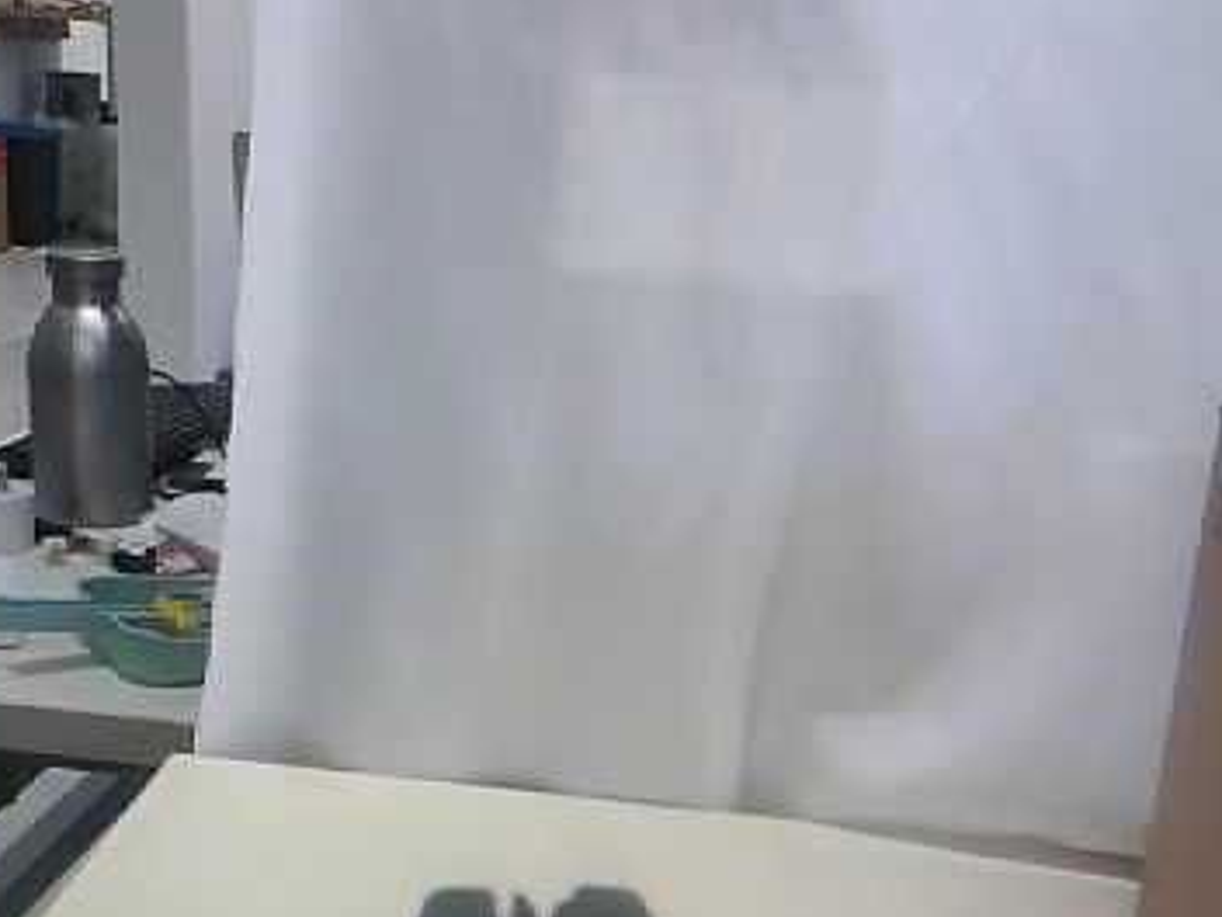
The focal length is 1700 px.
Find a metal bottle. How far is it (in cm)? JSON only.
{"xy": [88, 349], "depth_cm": 94.6}
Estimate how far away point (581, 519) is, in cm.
67.6
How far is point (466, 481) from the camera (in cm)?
67.6
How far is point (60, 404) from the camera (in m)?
0.955
